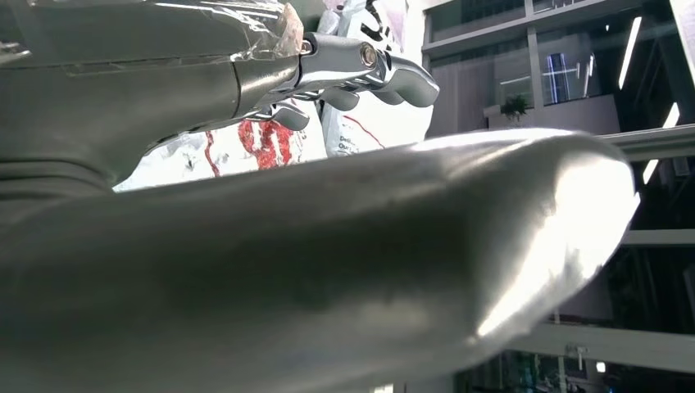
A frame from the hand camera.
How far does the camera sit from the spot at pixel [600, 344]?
171 centimeters
